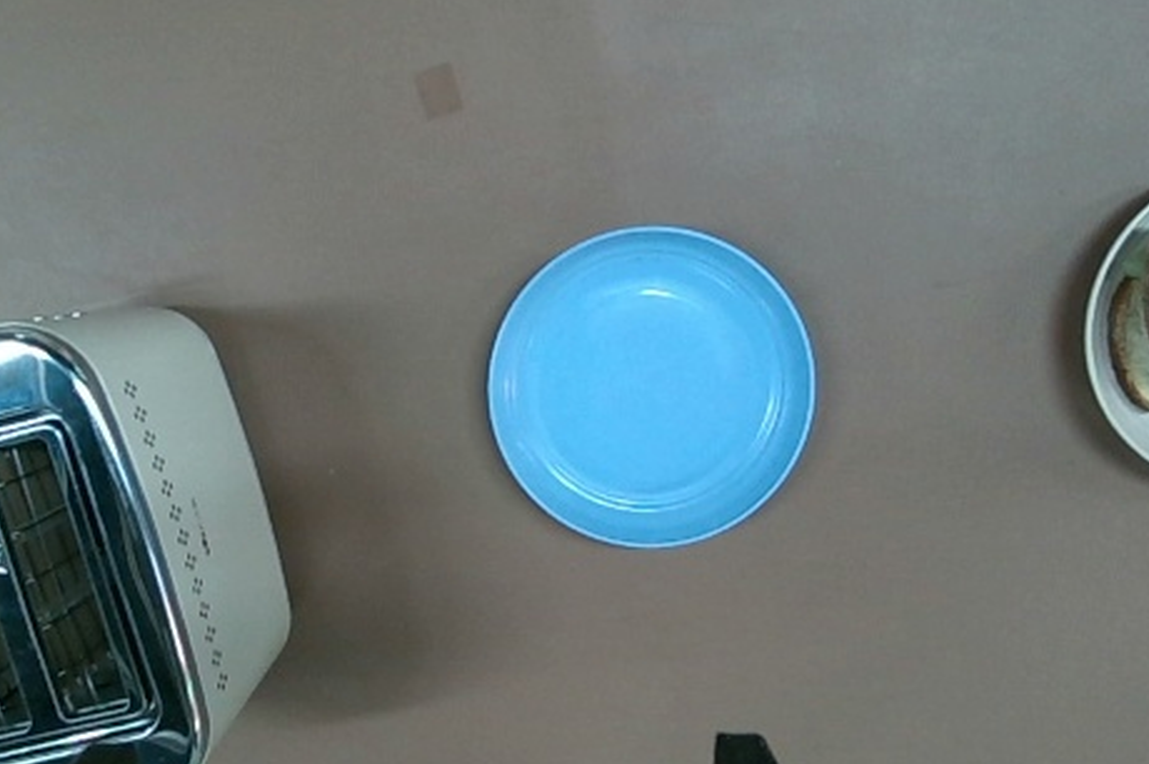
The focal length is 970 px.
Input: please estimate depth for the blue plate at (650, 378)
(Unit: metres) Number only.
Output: 0.606
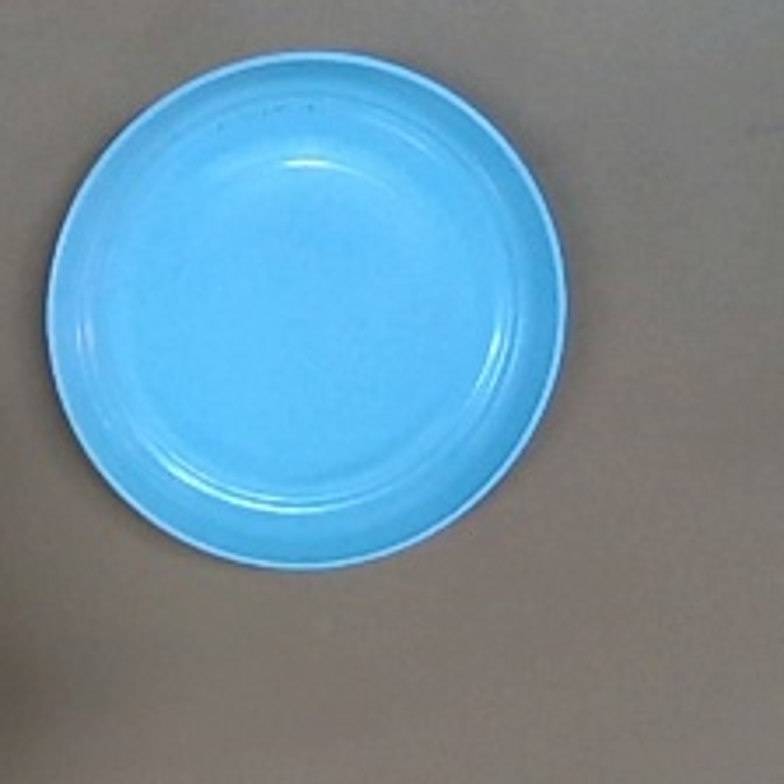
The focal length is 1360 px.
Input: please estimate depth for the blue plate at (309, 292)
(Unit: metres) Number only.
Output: 0.530
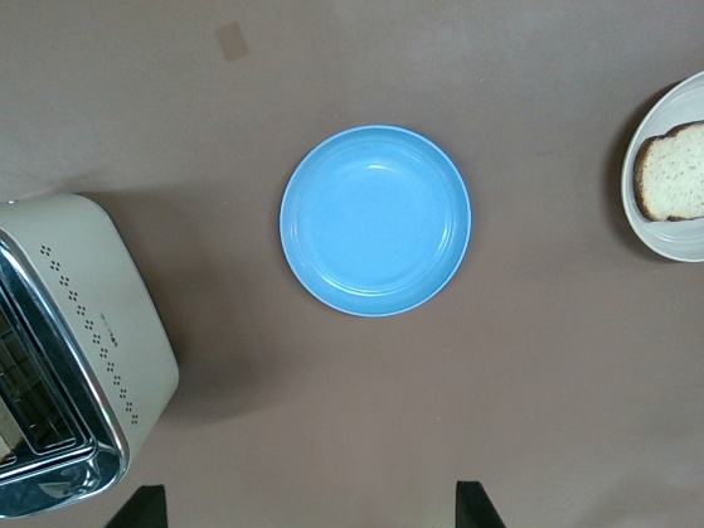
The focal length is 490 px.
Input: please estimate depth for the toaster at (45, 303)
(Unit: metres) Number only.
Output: 0.357
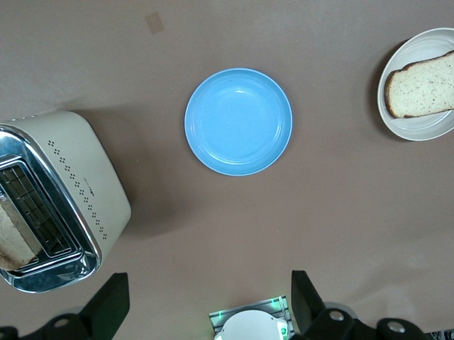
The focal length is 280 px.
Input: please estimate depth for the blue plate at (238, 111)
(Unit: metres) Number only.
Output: 0.513
